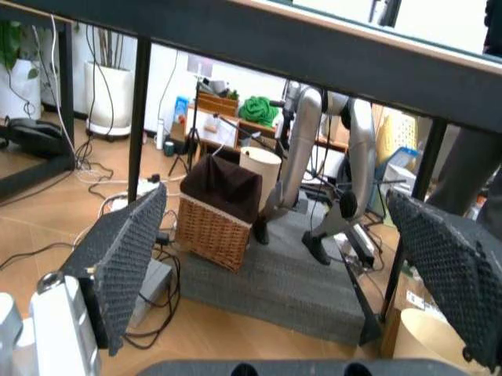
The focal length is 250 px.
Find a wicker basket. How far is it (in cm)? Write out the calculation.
Pixel: (213, 234)
Edge pixels: (178, 217), (245, 249)
Apparent size = √((245 - 178)² + (249 - 217)²) = 74 px
Real size ≈ 28.9 cm
Depth = focal length · real size / apparent size = 250 · 28.9 / 74 = 97.6 cm
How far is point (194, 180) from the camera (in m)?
1.122
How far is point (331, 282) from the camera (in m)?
1.150
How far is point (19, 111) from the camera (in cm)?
214.0
